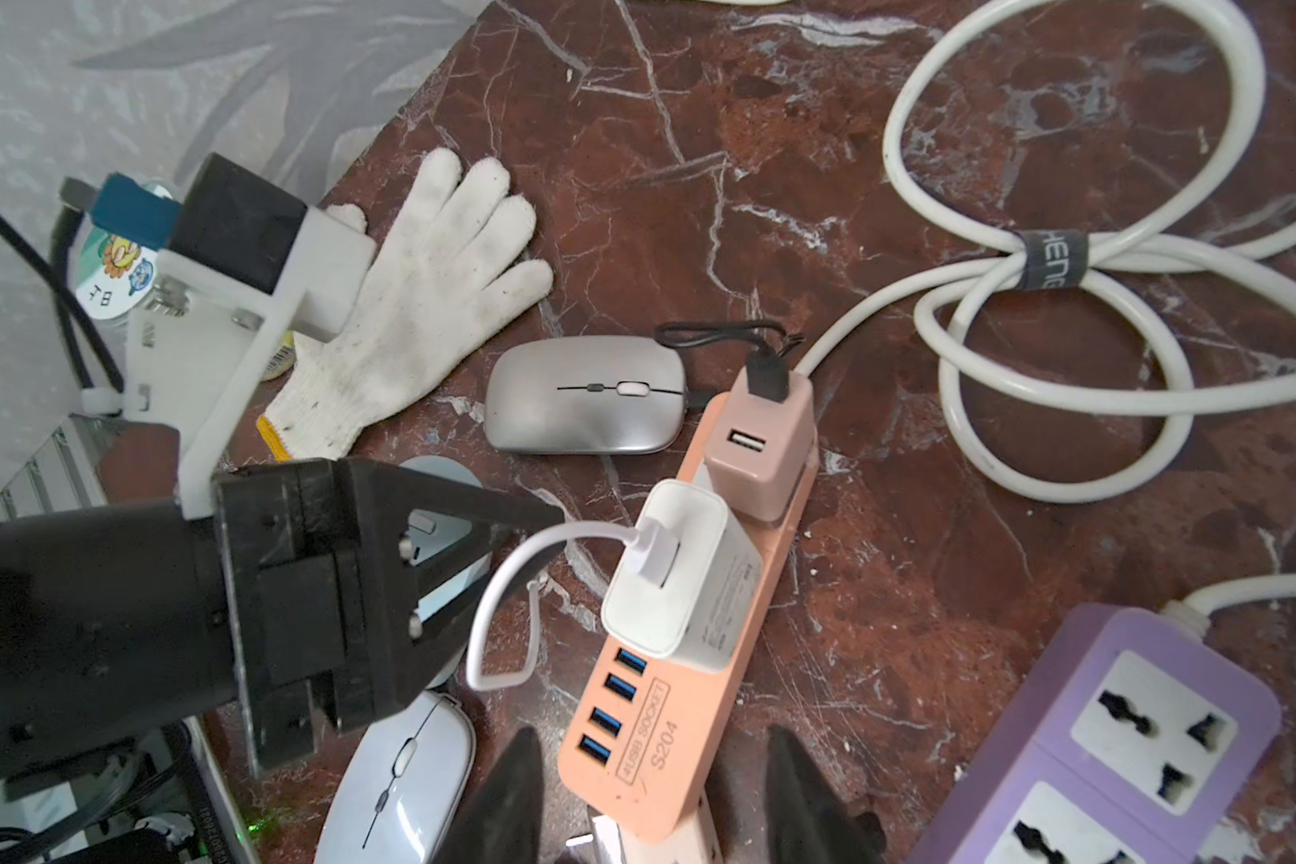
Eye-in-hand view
Question: Roughly how long would you say the silver mouse is in inches? A rough figure will do. Leave out the unit.
Answer: 4

Question: The white charger and the purple strip located at (1098, 750): which is further from the camera?
Answer: purple strip

Question: Which one is less deep in the scene, the silver mouse or the white glove?
Answer: silver mouse

Question: How wide should I open the fingers to get around the silver mouse in inches? A rough figure will do. Leave out the unit.
Answer: 2

Question: Report the depth value at the orange power strip located at (672, 733). In inches, please. A rough figure will do. Leave out the unit.
Answer: 8

